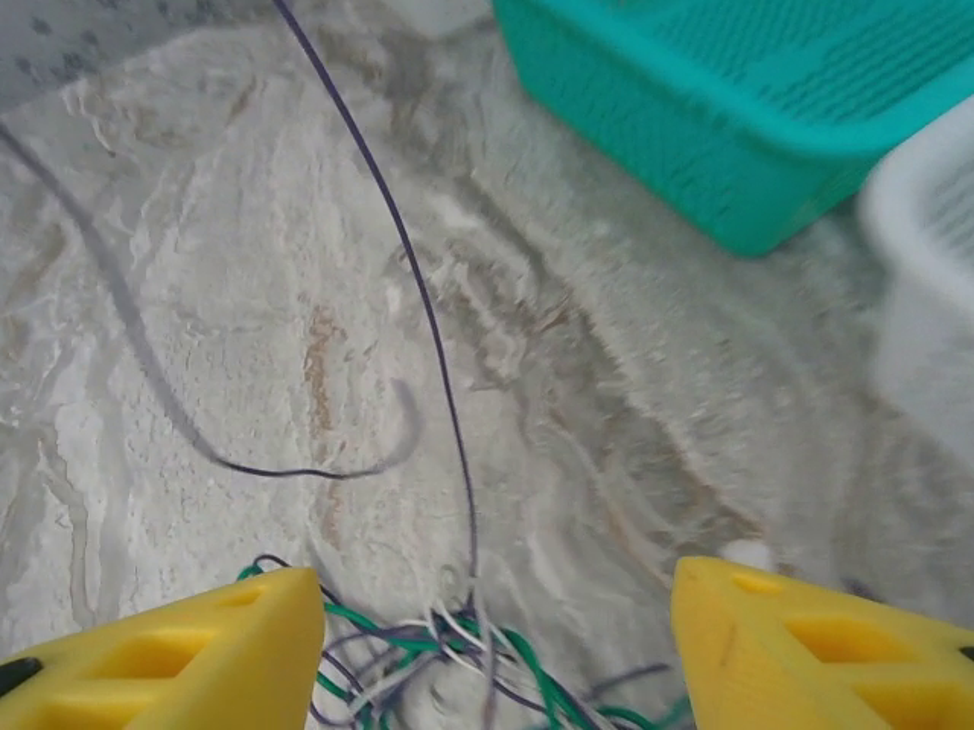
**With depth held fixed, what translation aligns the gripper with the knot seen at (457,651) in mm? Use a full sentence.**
The in-plane displacement between the gripper axis and the knot seen at (457,651) amounts to 12 mm to the left and 116 mm down.

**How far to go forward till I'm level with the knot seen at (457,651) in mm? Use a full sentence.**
Moving straight along its axis, the tool tip reaches the level of the knot seen at (457,651) after 83 mm.

